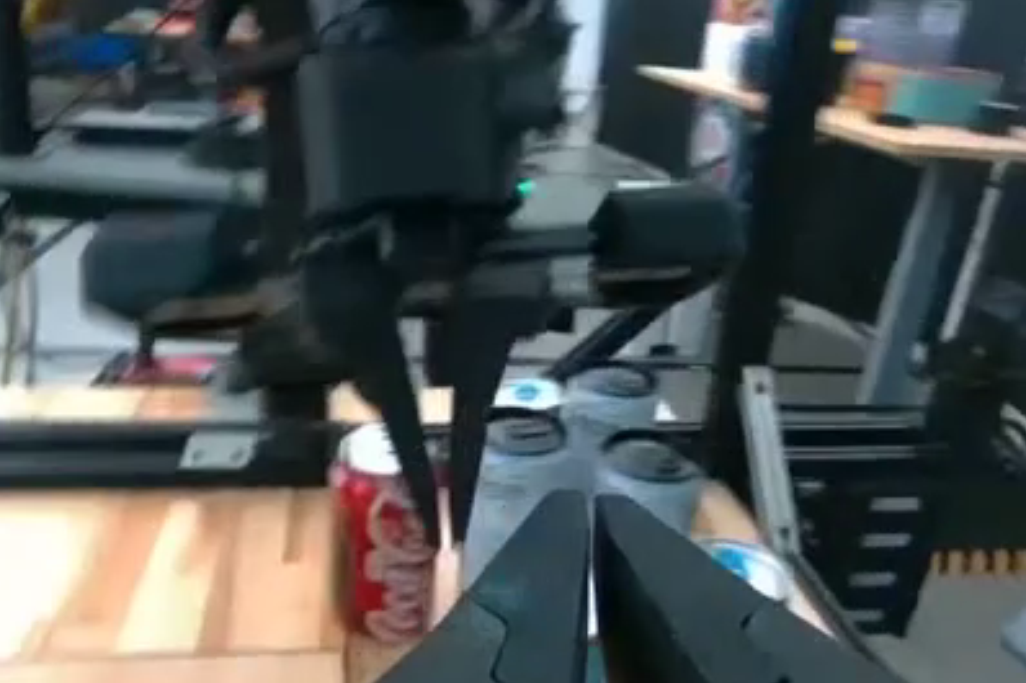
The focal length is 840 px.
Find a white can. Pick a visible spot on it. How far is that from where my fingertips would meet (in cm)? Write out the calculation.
Where the fingertips would meet: pixel (590, 527), depth ≈ 11.0 cm
White can: pixel (645, 472), depth ≈ 42.2 cm
Ahead = object depth - fingertip depth = 42.2 - 11.0 = 31.2 cm
Right of the fingertips ≈ 5.7 cm
Down from the fingertips ≈ 2.7 cm
Distance = √(ahead² + right² + down²) = √(31.2² + 5.7² + 2.7²) = 31.8 cm
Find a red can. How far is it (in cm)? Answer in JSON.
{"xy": [387, 581], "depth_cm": 48.7}
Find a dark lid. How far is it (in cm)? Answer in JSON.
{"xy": [524, 429], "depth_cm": 45.6}
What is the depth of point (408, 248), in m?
0.233
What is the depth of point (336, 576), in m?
0.501
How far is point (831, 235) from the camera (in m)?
3.571
